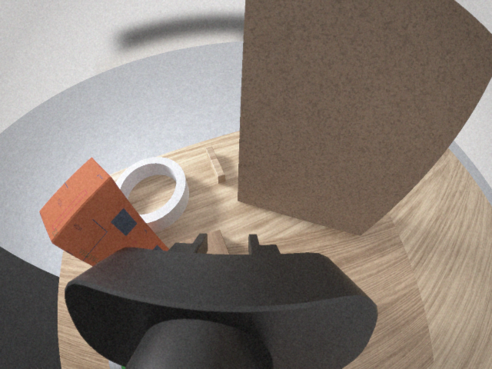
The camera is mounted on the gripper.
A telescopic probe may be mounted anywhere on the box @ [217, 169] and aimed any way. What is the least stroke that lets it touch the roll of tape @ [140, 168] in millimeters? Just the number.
39
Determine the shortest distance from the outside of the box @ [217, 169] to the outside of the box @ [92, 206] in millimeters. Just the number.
104
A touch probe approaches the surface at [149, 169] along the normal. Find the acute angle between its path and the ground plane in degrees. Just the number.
0
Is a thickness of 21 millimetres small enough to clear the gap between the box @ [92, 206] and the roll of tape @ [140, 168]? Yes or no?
No.
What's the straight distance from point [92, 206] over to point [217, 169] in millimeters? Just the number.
175
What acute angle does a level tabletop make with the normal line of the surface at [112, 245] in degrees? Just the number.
0
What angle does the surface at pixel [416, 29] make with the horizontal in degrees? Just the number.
90
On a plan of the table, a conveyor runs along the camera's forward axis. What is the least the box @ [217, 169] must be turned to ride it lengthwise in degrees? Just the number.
27
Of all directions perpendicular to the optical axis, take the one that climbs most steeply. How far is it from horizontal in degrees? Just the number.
37
